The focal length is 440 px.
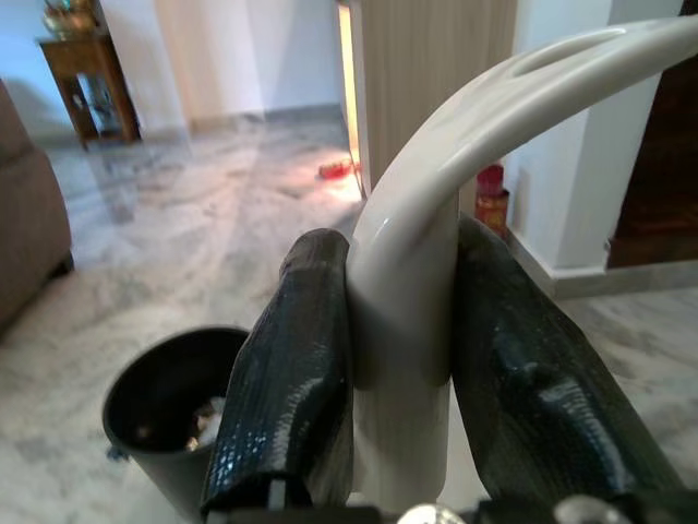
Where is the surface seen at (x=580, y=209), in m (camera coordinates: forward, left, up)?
(1.056, -0.558, 0.113)

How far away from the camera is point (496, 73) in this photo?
0.232 feet

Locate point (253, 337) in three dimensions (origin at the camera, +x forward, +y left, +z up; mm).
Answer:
(64, 14, -12)

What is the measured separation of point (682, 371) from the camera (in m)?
0.952

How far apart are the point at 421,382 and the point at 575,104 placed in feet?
0.170

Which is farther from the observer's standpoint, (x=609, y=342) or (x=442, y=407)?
(x=609, y=342)

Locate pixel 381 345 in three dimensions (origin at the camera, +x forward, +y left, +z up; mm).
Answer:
(76, -6, -15)

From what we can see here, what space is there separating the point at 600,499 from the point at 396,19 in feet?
4.284

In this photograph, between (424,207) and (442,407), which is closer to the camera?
(424,207)

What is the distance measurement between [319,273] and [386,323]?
0.014 m

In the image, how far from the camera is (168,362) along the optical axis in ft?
2.660

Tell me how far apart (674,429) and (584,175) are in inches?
21.64

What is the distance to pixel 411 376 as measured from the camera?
0.080 meters

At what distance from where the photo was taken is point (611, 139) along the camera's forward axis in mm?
962

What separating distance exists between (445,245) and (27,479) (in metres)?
1.128

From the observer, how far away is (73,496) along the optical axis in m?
0.844

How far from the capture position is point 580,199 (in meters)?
1.041

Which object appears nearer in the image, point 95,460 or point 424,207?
point 424,207

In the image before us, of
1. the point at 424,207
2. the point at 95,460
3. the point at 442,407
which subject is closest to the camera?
the point at 424,207

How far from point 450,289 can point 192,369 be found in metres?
0.860

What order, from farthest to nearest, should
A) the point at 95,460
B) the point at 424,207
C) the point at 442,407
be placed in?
the point at 95,460, the point at 442,407, the point at 424,207

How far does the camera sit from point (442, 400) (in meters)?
0.087

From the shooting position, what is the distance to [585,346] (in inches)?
2.53
